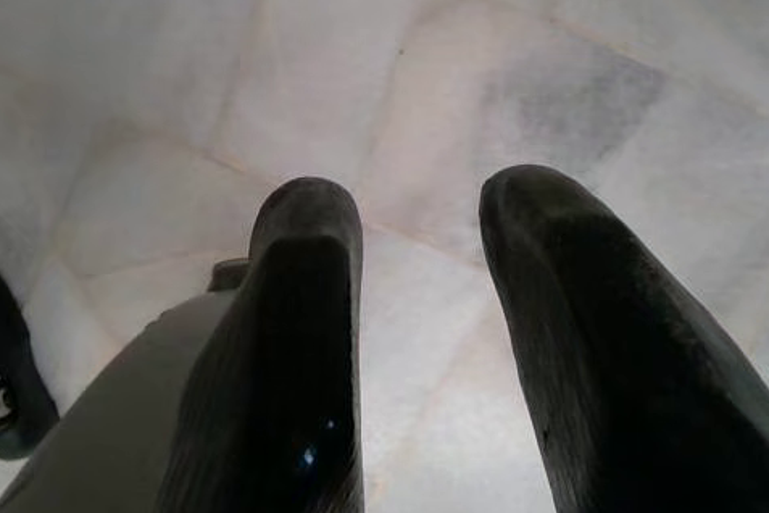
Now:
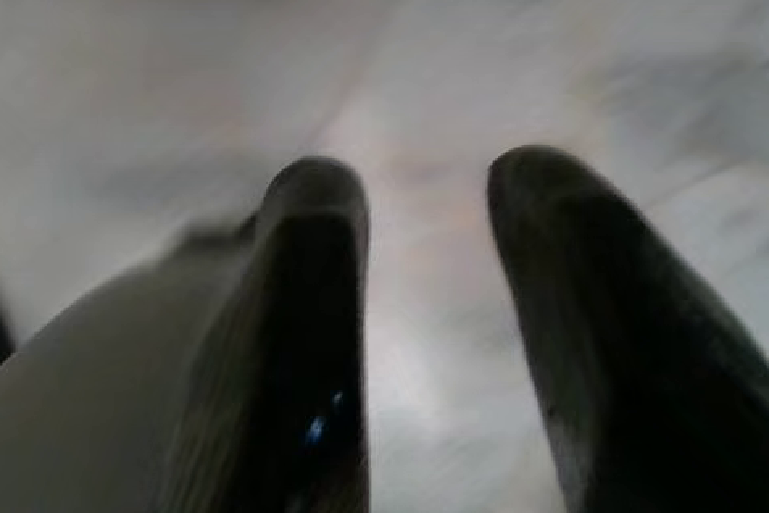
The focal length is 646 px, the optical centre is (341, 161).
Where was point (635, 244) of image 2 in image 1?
on the gripper
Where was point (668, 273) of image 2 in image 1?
on the gripper
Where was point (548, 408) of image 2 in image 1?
on the gripper
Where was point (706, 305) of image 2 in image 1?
on the gripper
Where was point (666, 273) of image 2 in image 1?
on the gripper
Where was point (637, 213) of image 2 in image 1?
on the gripper
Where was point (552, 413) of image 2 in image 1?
on the gripper
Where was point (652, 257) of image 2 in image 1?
on the gripper
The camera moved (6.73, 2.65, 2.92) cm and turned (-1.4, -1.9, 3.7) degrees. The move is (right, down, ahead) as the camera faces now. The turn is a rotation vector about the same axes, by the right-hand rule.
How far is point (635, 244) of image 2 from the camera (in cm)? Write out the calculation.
In image 1: it moves with the camera, so can't triangulate
Depth ~ 6.7 cm
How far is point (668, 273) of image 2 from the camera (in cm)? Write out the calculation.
In image 1: it moves with the camera, so can't triangulate
Depth ~ 6.4 cm
